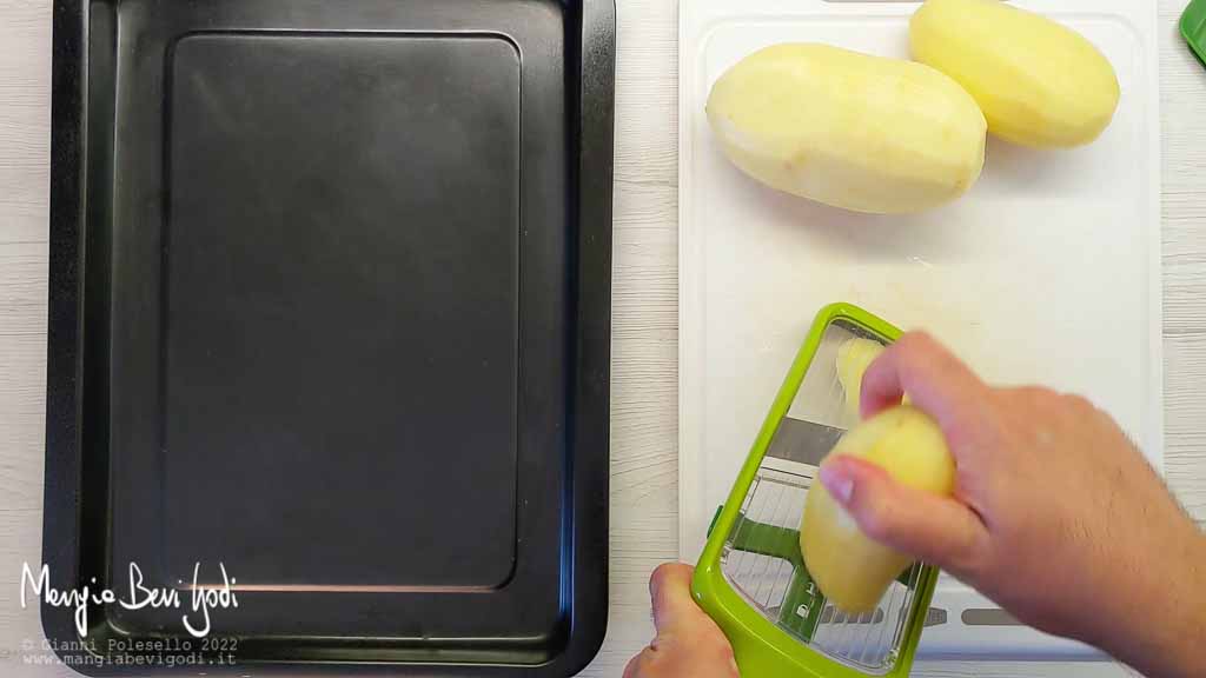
Are the camera and the whole peeled potato seen at (849, 128) separated by more than 10 inches?
Answer: Yes
Under 8.5 inches from the camera, the potato being sliced?
Answer: No
Tell me if point (986, 507) is farther away than point (26, 549).
Answer: No
Range to point (1080, 166) (inches)?
Answer: 26.0
